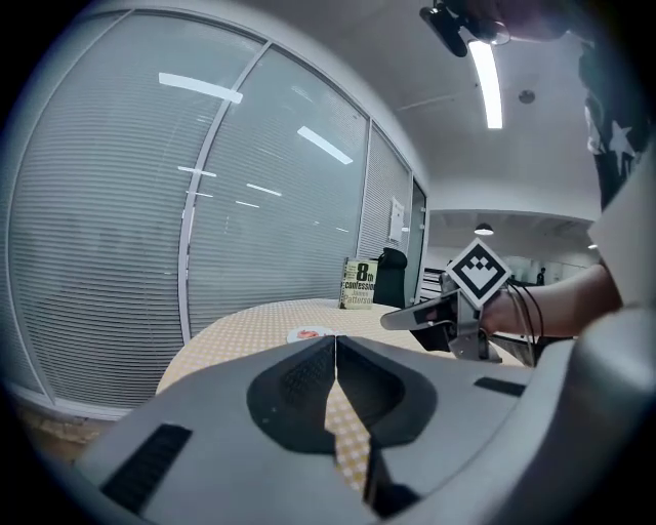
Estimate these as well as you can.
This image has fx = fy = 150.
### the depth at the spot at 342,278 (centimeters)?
73.4 cm

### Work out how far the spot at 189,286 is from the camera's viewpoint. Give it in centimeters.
52.1 cm

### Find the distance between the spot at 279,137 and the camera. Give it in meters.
0.692 m

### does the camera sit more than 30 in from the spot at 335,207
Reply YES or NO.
YES

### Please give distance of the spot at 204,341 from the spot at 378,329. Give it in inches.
21.9 in

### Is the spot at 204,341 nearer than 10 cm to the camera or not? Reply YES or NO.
NO

